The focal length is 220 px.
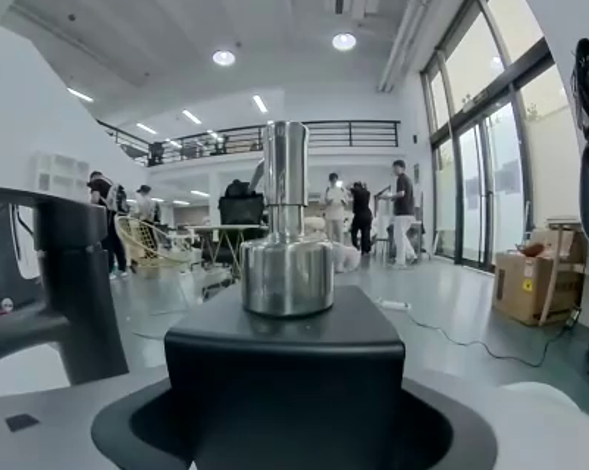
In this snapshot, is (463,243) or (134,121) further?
(134,121)

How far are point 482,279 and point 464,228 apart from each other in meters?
1.320

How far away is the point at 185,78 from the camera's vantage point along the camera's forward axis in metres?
5.180

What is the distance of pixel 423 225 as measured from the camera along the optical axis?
4.332 metres

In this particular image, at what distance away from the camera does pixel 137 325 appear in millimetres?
1300

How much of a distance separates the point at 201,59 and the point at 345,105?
153.79 inches

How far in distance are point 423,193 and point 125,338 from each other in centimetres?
520.1

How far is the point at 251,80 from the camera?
5336mm

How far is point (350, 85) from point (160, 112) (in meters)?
5.516

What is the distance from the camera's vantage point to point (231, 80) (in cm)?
531.3

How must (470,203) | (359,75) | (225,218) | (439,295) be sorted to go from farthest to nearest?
(359,75), (470,203), (225,218), (439,295)

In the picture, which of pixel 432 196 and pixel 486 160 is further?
pixel 432 196

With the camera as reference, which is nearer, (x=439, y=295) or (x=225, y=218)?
(x=439, y=295)

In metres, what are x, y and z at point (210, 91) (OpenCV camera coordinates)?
(-2.303, -4.029, 5.523)

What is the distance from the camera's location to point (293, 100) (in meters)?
5.608

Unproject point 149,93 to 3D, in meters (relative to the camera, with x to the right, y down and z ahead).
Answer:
(-4.231, -4.260, 5.377)

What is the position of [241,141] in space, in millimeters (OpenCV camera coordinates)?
(-1444, -2583, 5887)

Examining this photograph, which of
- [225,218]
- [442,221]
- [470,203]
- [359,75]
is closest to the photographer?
[225,218]

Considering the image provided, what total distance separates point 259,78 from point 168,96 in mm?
2721

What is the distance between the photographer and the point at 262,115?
5950mm

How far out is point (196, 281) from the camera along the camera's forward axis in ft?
8.676

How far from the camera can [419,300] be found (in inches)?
70.21

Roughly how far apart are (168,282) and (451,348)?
2903 millimetres
